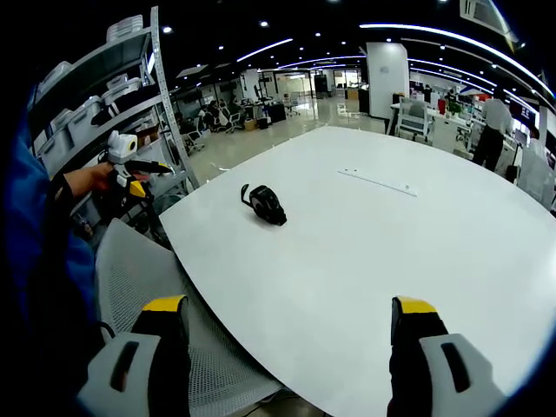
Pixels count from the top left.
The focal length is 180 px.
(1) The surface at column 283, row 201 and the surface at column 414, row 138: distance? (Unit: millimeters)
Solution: about 3000 mm
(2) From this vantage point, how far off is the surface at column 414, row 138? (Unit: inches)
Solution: about 90.8 in
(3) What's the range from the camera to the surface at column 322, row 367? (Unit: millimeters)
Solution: about 200 mm
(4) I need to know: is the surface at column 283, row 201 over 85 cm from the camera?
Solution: no
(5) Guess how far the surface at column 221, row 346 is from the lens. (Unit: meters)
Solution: about 0.250 m
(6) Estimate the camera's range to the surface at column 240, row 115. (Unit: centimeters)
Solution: about 496.4 cm
